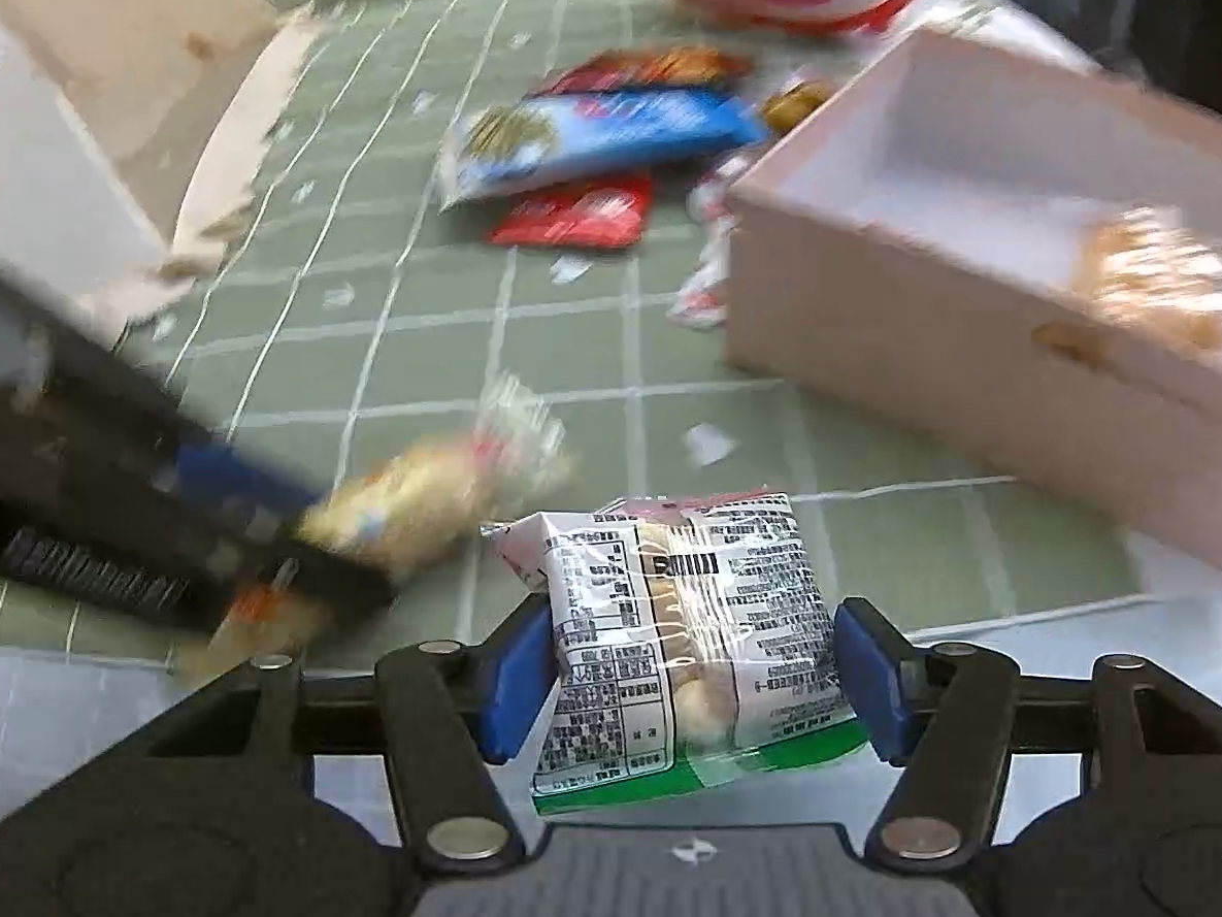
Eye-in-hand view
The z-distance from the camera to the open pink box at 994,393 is 20.9 centimetres.
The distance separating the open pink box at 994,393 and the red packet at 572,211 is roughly 19.8 centimetres.
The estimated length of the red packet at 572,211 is 6.6 centimetres.
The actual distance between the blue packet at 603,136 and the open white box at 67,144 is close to 28.4 centimetres.
